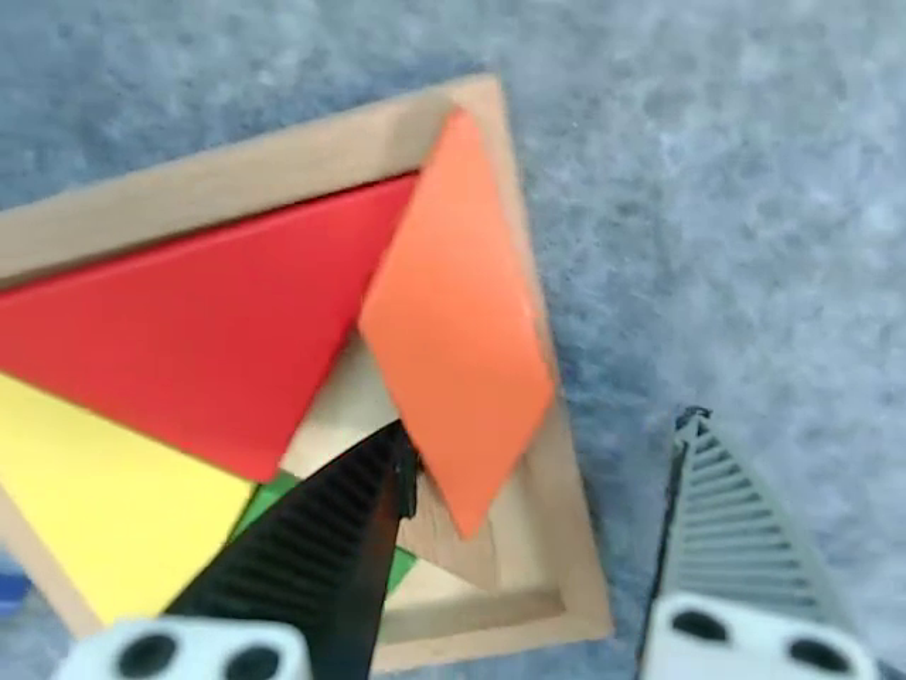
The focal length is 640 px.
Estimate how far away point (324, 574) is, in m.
0.090
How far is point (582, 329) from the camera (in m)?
0.119
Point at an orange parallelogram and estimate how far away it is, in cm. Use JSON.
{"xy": [460, 340], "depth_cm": 10.6}
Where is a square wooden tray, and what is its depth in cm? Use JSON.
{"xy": [558, 497], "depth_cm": 12.7}
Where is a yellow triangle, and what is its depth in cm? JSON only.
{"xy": [101, 497], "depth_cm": 12.7}
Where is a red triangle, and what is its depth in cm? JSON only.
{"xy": [198, 354], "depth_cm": 11.3}
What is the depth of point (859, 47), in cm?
9.7
